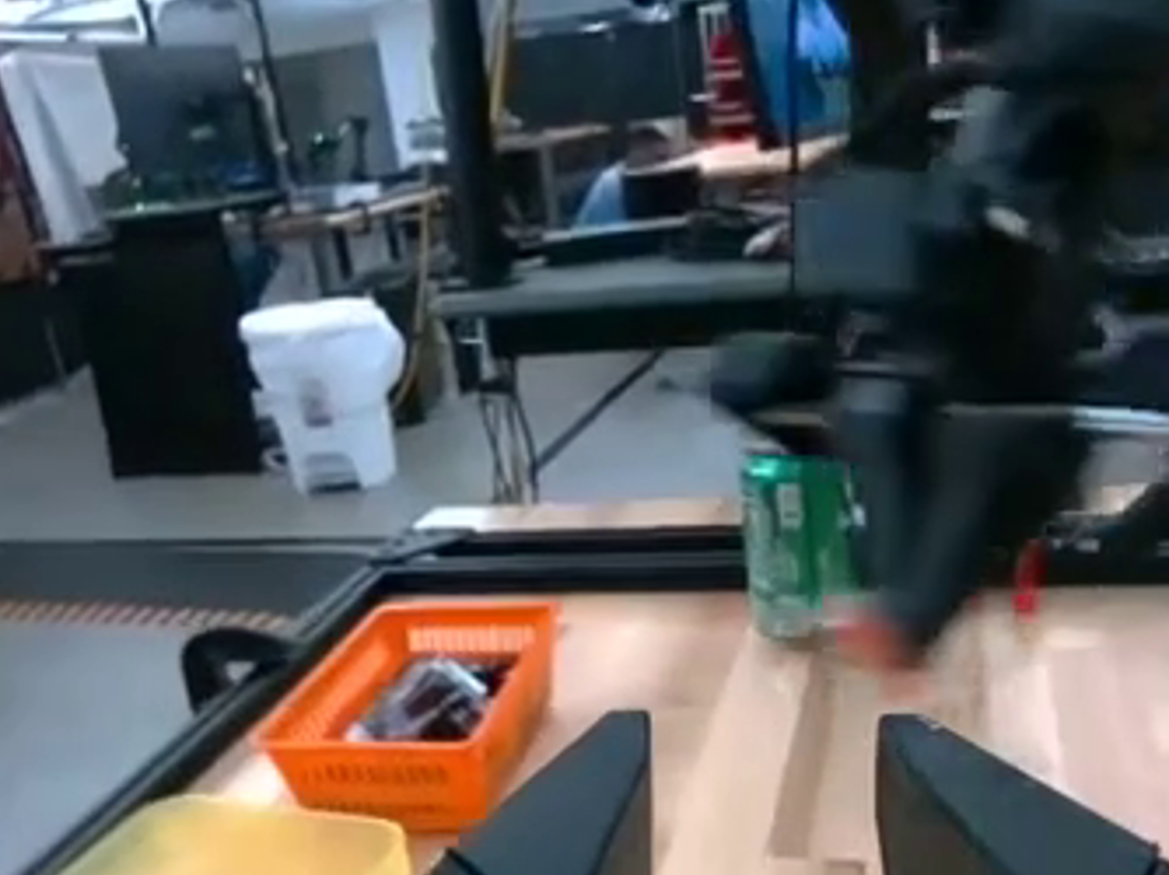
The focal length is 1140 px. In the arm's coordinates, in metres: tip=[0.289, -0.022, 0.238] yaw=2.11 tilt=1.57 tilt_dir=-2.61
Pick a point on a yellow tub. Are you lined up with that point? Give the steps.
Yellow tub: pixel (285, 869)
Spot straight below the gripper: below the image
Offset right in the image ≈ -0.178 m
Offset up in the image ≈ 0.289 m
Image right, in the arm's axes = (cos(yaw), sin(yaw)) = (cos(2.11), sin(2.11)) = (-0.513, 0.858)
Image up, in the arm's axes = (-sin(yaw), cos(yaw)) = (-0.858, -0.513)
Move = offset right · image right + offset up · image up = -0.178 · (-0.513, 0.858) + 0.289 · (-0.858, -0.513) = (-0.157, -0.301) m
Target = tip + move = (0.289, -0.022) + (-0.157, -0.301) = (0.132, -0.323) m
Distance to move = √((-0.157)² + (-0.301)²) = 0.339 m
Lined up (within 0.02 m)? 0.339 ≥ 0.02, so no
